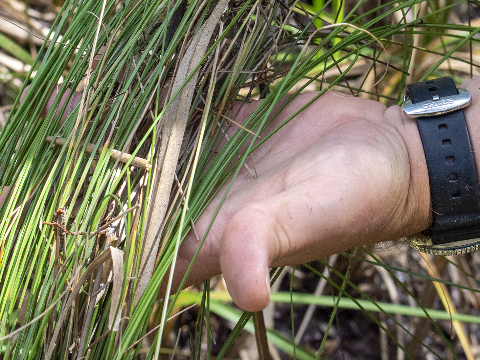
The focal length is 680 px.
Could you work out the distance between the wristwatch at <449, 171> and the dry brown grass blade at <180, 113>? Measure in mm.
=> 116 millimetres
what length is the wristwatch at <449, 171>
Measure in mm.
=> 75 millimetres
